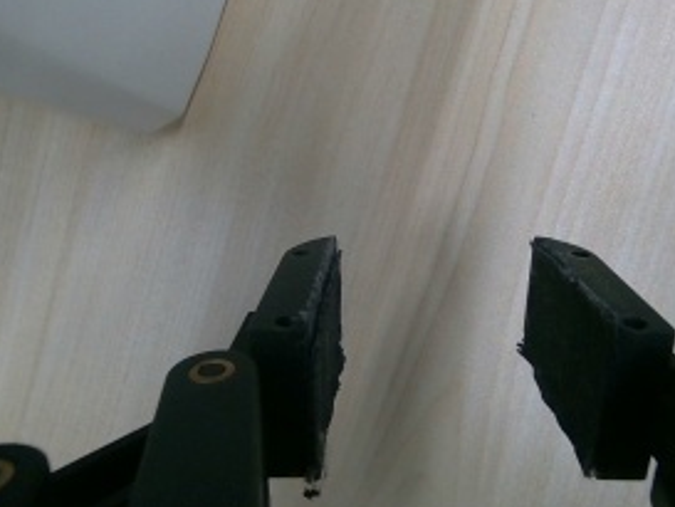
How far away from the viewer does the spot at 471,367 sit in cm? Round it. about 15 cm
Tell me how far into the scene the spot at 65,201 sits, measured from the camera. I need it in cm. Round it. about 17 cm
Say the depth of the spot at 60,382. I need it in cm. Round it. about 17 cm
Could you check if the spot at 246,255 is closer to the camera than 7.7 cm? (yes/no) no
